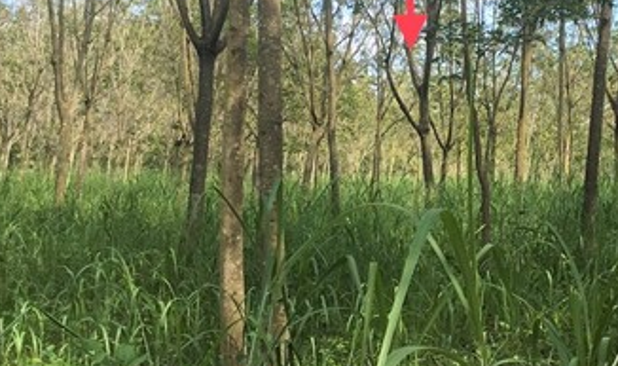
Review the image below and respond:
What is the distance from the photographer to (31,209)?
7.18 meters

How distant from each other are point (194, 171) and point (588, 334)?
388 cm

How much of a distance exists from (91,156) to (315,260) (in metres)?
20.6

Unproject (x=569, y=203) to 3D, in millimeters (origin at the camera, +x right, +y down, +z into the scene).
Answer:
(1967, 163, 5032)

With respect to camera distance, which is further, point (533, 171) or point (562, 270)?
point (533, 171)

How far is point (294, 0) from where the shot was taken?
418 inches

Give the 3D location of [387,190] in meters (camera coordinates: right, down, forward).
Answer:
(0.73, 0.07, 6.36)

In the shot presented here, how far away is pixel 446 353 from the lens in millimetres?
1314

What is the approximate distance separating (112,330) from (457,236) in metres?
2.45

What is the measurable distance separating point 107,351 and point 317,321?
78cm

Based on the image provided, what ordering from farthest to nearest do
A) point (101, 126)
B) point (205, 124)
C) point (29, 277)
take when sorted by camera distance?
1. point (101, 126)
2. point (205, 124)
3. point (29, 277)

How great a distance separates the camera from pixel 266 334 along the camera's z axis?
68.7 inches

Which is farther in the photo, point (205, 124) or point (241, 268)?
point (205, 124)

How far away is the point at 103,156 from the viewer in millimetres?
25379

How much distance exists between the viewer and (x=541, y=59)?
47.4ft

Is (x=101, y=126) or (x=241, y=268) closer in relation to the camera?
(x=241, y=268)

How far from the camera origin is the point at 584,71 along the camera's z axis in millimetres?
17702

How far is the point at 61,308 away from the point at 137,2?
38.6 feet

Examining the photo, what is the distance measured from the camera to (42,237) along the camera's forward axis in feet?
17.0

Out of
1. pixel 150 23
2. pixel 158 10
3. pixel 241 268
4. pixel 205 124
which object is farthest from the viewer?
pixel 150 23

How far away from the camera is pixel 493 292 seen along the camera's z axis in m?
2.71

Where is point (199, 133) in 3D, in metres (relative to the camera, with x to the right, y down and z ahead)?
(-0.79, -0.37, 5.37)

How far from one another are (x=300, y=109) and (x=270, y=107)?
11895mm
